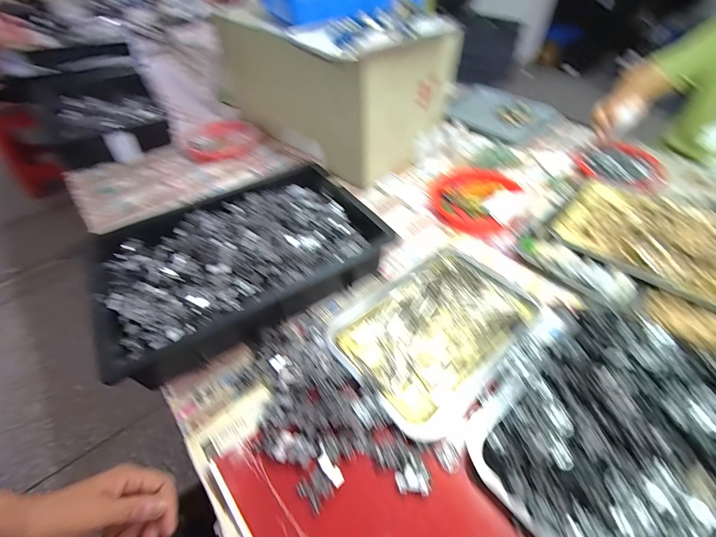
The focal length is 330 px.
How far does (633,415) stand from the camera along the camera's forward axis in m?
0.408

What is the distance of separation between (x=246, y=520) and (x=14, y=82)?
1757mm

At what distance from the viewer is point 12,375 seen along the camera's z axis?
1.272 metres

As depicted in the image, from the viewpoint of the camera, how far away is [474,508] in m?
0.363

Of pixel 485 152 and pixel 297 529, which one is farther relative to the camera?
pixel 485 152

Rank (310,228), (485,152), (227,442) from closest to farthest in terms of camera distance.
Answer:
(227,442), (310,228), (485,152)

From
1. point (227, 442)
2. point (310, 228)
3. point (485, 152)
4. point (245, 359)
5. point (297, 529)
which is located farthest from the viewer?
point (485, 152)

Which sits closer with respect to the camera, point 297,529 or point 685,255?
point 297,529

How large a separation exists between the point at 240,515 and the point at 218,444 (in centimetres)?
8.8

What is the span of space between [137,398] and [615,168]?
160.7 centimetres

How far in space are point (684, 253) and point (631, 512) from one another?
0.413 metres

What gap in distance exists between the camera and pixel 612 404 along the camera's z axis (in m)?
0.416

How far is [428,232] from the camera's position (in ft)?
2.283

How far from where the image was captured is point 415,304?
0.553m

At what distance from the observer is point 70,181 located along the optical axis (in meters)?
0.866

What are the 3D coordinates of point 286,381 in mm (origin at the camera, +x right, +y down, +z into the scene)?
(-99, 156, 455)

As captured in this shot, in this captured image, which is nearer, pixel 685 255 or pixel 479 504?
pixel 479 504

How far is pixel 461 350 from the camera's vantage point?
498 mm

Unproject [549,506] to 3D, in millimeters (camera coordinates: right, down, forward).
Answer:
(207, 257, 356)

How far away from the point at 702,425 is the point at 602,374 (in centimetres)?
10.9

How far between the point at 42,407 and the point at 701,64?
2.232m

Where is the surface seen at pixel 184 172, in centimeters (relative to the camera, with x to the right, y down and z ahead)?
(-46.6, -25.7, 88.5)

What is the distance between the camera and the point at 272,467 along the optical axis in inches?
15.46
